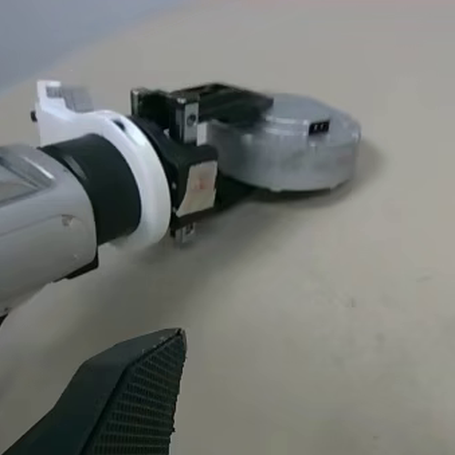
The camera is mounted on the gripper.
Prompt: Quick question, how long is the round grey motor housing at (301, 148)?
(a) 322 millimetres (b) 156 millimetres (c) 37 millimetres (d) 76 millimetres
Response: (d)

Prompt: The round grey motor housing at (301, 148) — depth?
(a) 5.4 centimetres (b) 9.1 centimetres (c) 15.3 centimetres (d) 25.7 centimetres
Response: (d)

